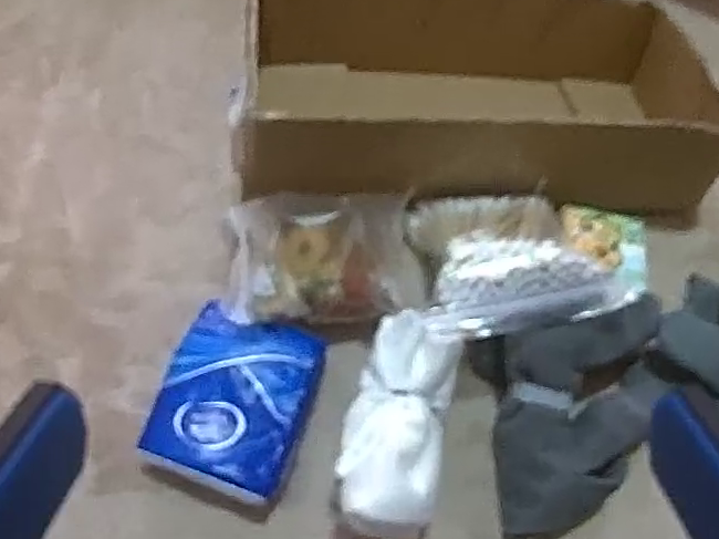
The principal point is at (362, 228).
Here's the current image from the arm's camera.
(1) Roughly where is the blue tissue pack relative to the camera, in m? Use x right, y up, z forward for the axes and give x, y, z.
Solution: (-0.047, -0.071, 0.257)
